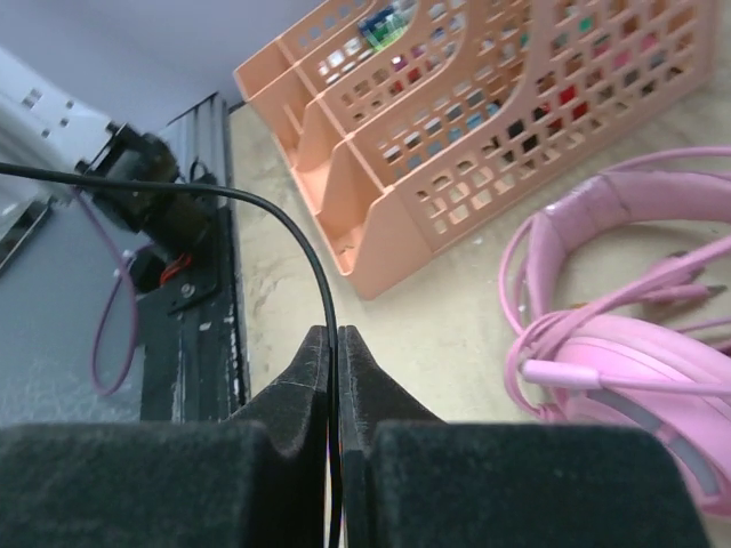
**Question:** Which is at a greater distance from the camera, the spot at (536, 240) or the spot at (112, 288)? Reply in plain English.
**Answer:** The spot at (112, 288) is the farther one.

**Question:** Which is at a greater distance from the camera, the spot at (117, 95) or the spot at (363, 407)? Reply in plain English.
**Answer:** The spot at (117, 95) is the farther one.

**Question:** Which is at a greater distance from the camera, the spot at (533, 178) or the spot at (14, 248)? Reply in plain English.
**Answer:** The spot at (14, 248) is the farther one.

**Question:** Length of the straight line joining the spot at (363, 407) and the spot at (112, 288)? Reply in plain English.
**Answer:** Estimated: 0.593 m.

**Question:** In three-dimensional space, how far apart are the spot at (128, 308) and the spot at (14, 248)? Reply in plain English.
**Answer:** It comes to 0.369 m.

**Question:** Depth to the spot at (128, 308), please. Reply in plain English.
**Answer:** About 0.555 m.

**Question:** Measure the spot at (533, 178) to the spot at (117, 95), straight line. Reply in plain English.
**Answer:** Roughly 0.625 m in a straight line.

